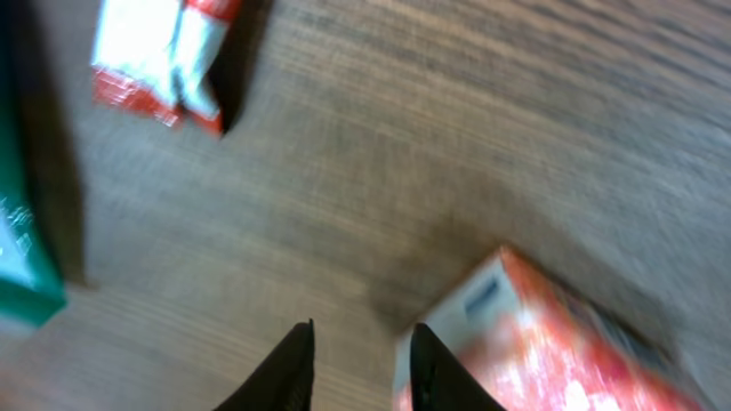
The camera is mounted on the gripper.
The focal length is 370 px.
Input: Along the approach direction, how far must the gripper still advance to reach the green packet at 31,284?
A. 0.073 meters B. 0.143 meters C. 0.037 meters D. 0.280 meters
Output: C
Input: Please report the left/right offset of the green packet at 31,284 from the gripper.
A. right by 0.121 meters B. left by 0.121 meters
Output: B
